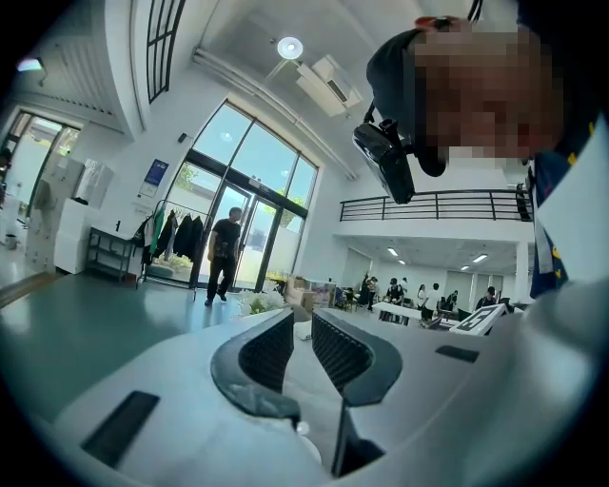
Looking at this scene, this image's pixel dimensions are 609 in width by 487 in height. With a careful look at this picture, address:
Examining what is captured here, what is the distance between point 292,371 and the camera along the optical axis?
0.427 meters

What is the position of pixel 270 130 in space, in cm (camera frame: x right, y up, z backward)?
(-89.7, 315.5, -351.8)

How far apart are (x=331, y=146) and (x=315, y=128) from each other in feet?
2.666

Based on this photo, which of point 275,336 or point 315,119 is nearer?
point 275,336

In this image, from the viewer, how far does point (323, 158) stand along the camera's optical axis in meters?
4.534

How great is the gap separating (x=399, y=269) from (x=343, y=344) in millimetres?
6744

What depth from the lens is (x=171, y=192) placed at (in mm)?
2185

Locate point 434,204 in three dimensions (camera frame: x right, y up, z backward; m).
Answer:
(3.472, 0.917, -2.926)

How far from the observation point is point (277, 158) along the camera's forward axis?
379.0 centimetres

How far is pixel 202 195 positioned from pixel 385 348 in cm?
348.9

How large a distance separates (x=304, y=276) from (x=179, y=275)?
313.0 centimetres

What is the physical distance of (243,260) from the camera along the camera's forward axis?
3.323m

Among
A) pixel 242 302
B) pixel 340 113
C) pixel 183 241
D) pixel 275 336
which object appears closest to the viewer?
pixel 275 336

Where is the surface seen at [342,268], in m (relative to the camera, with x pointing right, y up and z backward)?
(1.505, -1.083, -5.215)

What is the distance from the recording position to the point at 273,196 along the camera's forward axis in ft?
12.296

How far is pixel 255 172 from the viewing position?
11.119 feet

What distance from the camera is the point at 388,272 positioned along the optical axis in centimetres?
558.2

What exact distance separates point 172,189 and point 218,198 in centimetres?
97.7

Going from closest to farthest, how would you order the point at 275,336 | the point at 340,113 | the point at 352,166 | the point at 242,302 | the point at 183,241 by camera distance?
the point at 275,336, the point at 242,302, the point at 183,241, the point at 340,113, the point at 352,166

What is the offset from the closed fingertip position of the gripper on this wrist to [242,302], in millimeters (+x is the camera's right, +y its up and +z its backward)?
(-204, -154, -320)

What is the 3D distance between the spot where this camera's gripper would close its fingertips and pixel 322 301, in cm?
419.1

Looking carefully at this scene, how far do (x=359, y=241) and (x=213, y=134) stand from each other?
18.260 ft

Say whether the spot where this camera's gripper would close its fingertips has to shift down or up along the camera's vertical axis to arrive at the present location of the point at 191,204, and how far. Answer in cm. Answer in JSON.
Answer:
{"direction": "up", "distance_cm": 76.9}

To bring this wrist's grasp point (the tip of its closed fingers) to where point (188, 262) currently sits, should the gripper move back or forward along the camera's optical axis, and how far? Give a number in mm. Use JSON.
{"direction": "forward", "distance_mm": 2426}

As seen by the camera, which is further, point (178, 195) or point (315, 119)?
point (315, 119)

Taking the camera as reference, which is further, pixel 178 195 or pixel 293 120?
pixel 293 120

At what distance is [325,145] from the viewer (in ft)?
12.915
